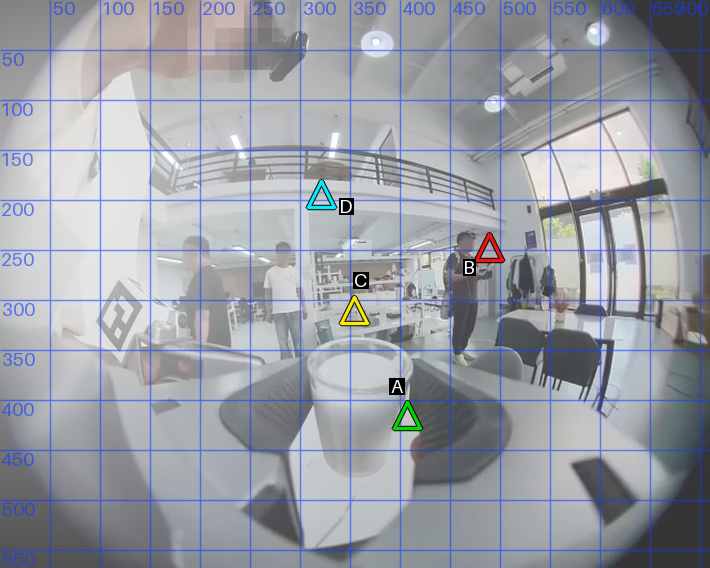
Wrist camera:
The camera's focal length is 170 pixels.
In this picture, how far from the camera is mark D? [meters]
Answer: Approximately 2.49 meters
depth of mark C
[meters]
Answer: Approximately 2.65 meters
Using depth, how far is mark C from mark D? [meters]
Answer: Approximately 1.94 meters
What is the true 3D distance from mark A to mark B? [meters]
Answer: Approximately 5.71 meters
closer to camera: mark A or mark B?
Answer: Mark A
